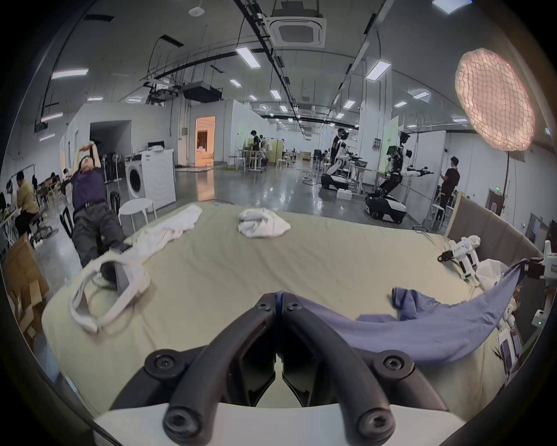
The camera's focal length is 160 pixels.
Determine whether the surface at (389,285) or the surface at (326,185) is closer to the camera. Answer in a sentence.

Pretty sure it's the surface at (389,285).

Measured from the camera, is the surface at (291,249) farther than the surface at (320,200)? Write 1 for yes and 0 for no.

0

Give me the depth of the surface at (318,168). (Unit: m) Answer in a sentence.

It's roughly 6.25 m from the lens.

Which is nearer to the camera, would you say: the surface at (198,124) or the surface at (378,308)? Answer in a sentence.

The surface at (378,308) is nearer.

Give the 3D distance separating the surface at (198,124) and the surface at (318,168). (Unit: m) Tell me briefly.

About 5.65 m.

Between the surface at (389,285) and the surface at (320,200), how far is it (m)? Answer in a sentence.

The distance is about 2.78 m.

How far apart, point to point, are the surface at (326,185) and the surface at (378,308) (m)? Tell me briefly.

About 3.84 m, straight-line.

